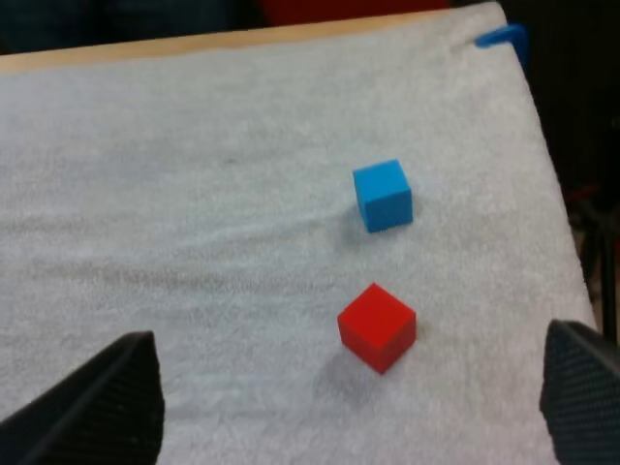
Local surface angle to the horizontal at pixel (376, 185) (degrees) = 3
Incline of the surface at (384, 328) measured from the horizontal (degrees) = 3
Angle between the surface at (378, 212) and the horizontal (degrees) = 86
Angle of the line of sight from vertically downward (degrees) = 41
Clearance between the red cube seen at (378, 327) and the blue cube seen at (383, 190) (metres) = 0.08
